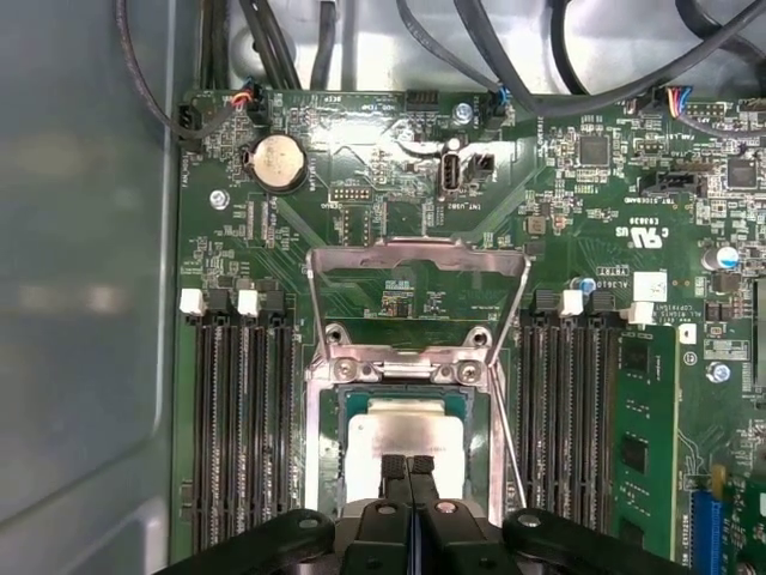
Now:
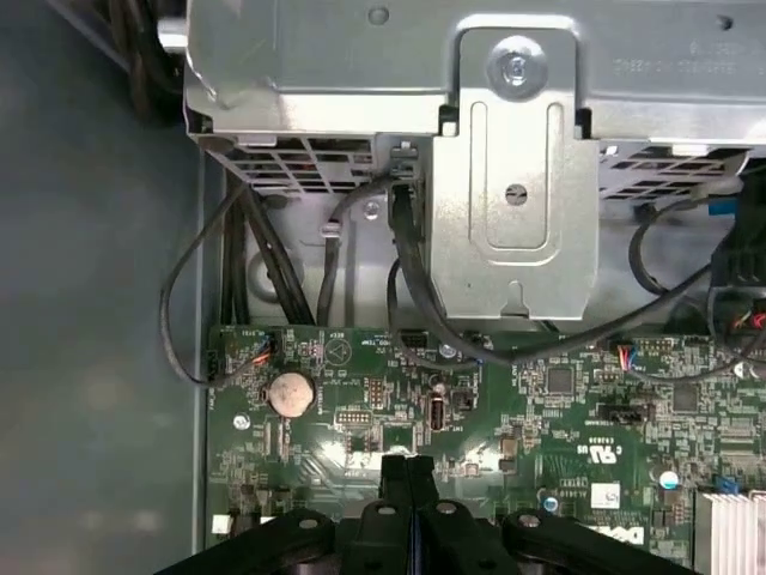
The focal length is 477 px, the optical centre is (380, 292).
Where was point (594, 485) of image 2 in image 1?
[636, 274]
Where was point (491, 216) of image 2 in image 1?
out of view
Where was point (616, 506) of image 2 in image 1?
[663, 298]
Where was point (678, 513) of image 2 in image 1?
[736, 306]
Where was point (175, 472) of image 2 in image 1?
[135, 226]
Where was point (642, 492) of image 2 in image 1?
[693, 283]
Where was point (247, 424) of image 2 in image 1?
[226, 202]
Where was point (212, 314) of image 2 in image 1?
[188, 79]
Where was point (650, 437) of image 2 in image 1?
[701, 218]
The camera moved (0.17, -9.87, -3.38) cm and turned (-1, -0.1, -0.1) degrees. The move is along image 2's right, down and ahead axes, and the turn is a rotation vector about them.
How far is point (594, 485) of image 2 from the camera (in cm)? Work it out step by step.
Same point in image 1: (636, 274)
Lens distortion: small
With the camera's turn undone = (636, 274) rotated by (1, 0.1, 0.1) degrees = (637, 266)
Parallax in y = 266 - 485 = -219 px
Pixels from centre = 266 - 292 = -26 px
Depth = (focal length * move down - pixels from centre * move ahead) / parallax = (477 * (-9.87) - (-26) * (-3.38)) / (-219) = (-4707.99 - 87.88) / (-219) = -4795.87 / (-219) = 21.9 cm
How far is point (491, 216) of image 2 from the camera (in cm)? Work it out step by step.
Same point in image 1: out of view, so can't triangulate
Depth: about 13.6 cm
